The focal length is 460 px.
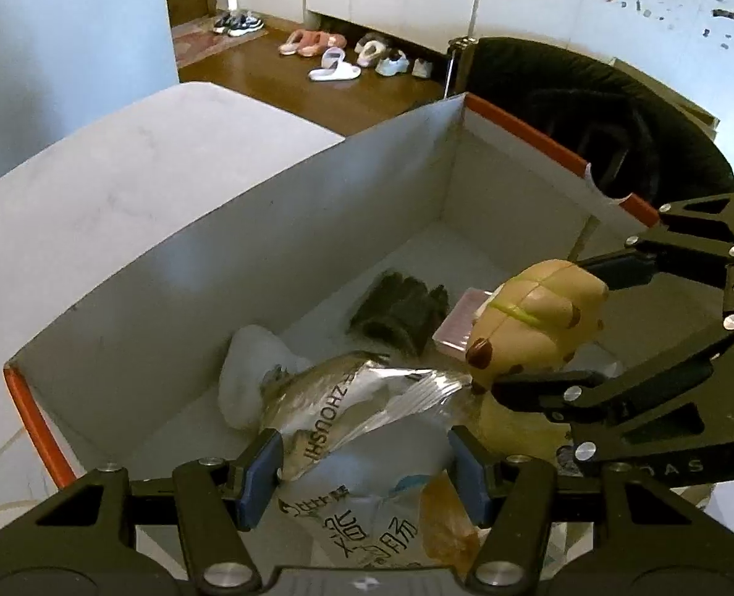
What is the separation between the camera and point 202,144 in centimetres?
38.2

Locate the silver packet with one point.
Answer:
[356,398]

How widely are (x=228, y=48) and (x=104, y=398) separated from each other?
2508 mm

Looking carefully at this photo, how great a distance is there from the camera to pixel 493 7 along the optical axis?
1.493 metres

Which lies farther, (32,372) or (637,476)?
(32,372)

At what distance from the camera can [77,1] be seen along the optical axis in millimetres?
717

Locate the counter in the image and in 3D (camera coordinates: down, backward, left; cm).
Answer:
[59, 213], at (-7.5, -32.4, 25.9)

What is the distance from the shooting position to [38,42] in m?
0.704

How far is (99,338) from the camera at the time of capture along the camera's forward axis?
161mm

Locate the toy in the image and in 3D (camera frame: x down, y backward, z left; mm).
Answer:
[536,318], at (7, -174, -67)

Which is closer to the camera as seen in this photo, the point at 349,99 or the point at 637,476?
the point at 637,476

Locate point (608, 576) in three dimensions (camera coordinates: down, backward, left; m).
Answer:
(0.040, -0.051, -0.035)

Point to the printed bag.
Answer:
(369, 527)

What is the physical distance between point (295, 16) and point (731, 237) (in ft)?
8.569

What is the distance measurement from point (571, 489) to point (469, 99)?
23.4cm

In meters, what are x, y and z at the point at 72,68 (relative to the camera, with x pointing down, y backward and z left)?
(-0.548, -0.821, 0.683)

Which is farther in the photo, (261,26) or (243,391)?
(261,26)

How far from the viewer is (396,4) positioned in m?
1.759

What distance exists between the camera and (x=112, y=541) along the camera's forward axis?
59 mm

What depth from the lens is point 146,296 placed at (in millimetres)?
173

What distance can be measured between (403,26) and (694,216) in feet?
6.745
